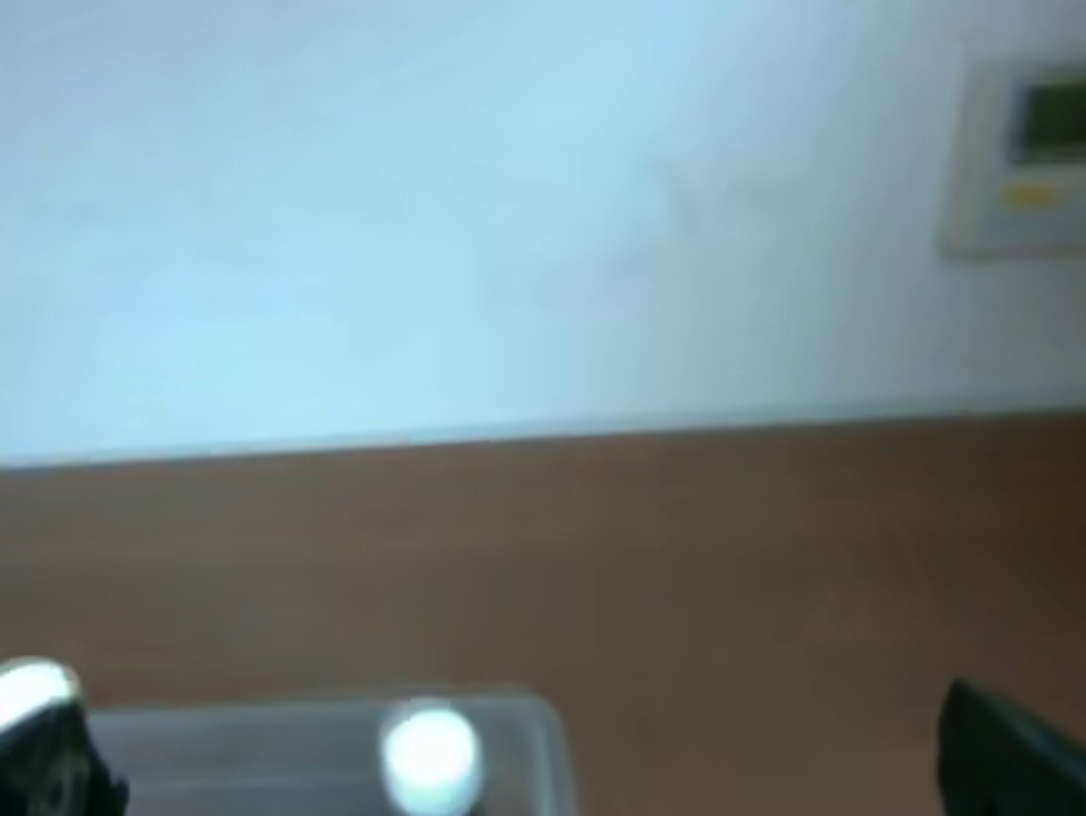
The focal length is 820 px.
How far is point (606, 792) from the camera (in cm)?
37.4
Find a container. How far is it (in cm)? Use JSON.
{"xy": [253, 777], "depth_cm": 32.1}
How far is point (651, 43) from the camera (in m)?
0.54
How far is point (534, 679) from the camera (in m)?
0.44
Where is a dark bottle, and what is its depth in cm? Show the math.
Position in the image: (431, 762)
Opposite edges: (392, 802), (479, 800)
Apparent size = √((479 - 392)² + (802 - 800)²) = 87 px
Physical size ≈ 2.8 cm
Distance from the camera = focal length × physical size / apparent size = 820 × 2.8 / 87 = 26.4 cm
